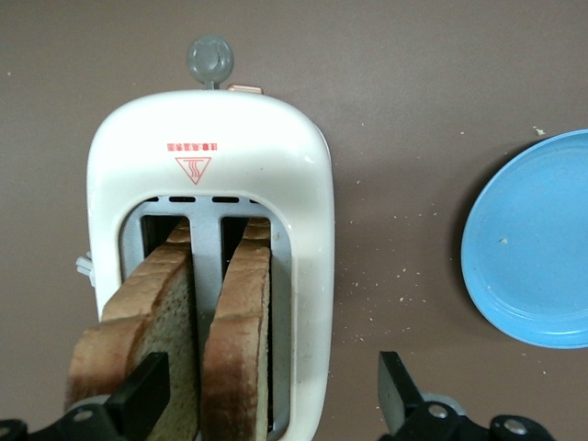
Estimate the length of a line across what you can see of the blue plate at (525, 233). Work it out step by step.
True size ≈ 17.5 cm
Edges: (524, 152), (524, 341)
Apparent size = 341 - 152 = 189 px
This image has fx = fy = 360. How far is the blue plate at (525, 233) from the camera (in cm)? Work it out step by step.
Distance from the camera = focal length * true size / apparent size = 360 * 17.5 / 189 = 33.3 cm
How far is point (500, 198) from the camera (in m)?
0.312
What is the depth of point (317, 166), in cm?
17.4
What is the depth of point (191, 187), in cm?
17.1
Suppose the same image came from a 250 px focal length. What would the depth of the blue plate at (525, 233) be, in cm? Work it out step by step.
Distance from the camera = focal length * true size / apparent size = 250 * 17.5 / 189 = 23.1 cm
